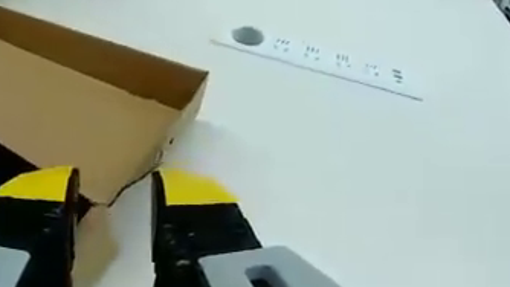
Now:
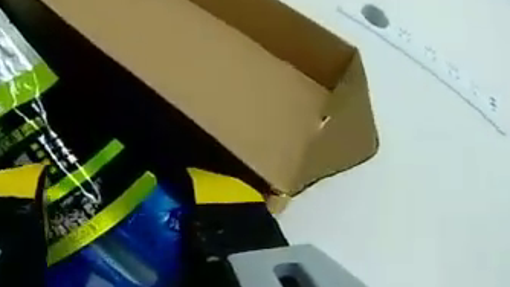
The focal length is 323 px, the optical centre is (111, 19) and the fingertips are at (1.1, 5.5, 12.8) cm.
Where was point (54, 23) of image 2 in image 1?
out of view
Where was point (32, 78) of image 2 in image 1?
out of view
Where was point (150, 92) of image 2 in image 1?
[3, 148]
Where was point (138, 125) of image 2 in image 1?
[1, 171]
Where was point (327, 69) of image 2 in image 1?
[179, 95]
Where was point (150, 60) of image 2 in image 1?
[12, 120]
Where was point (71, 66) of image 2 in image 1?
out of view
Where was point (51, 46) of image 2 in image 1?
out of view
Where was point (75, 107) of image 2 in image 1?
out of view
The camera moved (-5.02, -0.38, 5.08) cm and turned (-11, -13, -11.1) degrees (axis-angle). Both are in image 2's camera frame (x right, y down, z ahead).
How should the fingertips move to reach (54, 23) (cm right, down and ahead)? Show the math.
Match in image 1: out of view, so can't triangulate
Estimated depth ≈ 18.3 cm
Right of the camera = (x - centre x) · depth / focal length = (54 - 111) · 18.3 / 323 = -3.2 cm
Down from the camera = (y - centre y) · depth / focal length = (23 - 19) · 18.3 / 323 = 0.2 cm
From the fingertips = (right, down, depth) - fingertips = (-3.2, 0.2, 18.3) - (1.1, 5.5, 12.8) = (-4.3, -5.3, 5.5) cm
Between the fingers? no
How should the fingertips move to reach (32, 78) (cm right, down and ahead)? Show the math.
Match in image 1: out of view, so can't triangulate
Estimated depth ≈ 16.9 cm
Right of the camera ≈ -4.3 cm
Down from the camera ≈ 3.2 cm
From the fingertips = (right, down, depth) - fingertips = (-4.3, 3.2, 16.9) - (1.1, 5.5, 12.8) = (-5.4, -2.3, 4.1) cm
Between the fingers? no
